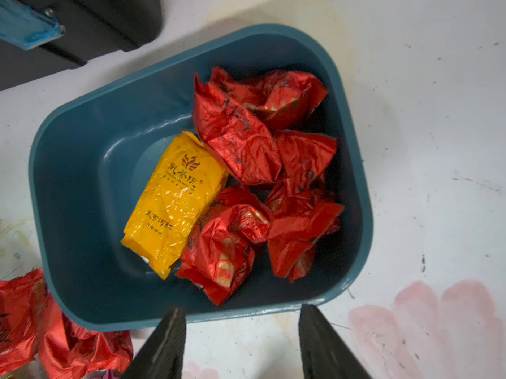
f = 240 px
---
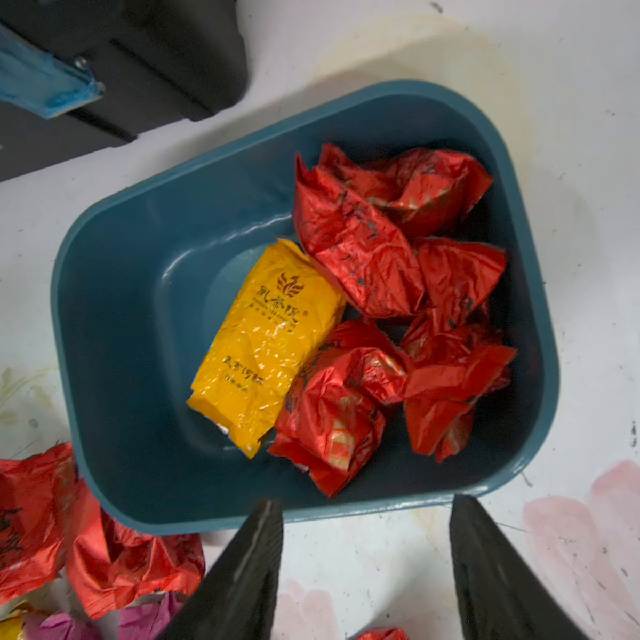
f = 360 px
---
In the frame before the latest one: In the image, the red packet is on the left.
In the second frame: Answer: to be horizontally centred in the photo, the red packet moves right.
